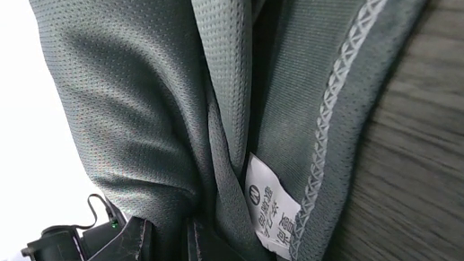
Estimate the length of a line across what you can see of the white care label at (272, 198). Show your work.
True span ~ 3.0 cm
Endpoints: (265, 163), (285, 259)
Apparent span = sqrt((285 - 265)**2 + (259 - 163)**2) = 98 px
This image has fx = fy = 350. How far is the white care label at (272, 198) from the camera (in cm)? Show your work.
Distance from the camera = focal length * true span / apparent span = 350 * 3.0 / 98 = 10.7 cm
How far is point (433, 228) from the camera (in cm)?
6.5
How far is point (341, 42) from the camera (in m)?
0.069
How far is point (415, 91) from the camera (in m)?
0.059
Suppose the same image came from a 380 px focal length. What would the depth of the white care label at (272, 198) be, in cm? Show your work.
Distance from the camera = focal length * true span / apparent span = 380 * 3.0 / 98 = 11.6 cm
